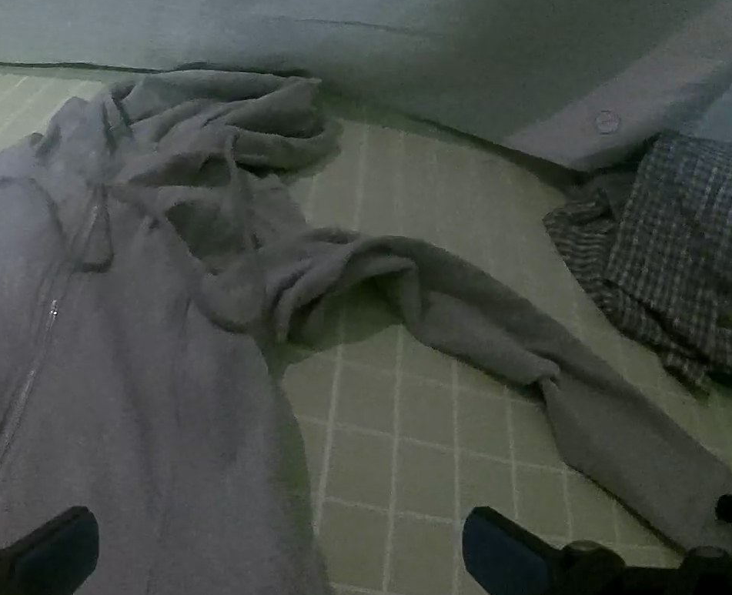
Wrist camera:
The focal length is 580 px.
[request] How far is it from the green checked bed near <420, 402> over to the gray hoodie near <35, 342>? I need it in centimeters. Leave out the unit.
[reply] 24.0
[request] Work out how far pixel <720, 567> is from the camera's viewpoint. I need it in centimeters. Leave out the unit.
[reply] 7.8
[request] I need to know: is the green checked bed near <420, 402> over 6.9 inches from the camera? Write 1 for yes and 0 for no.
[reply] 1
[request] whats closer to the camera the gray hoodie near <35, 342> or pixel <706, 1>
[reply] gray hoodie near <35, 342>
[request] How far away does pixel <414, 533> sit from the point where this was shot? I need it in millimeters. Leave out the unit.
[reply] 291
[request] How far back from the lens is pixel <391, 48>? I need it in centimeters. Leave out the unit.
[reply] 53.9
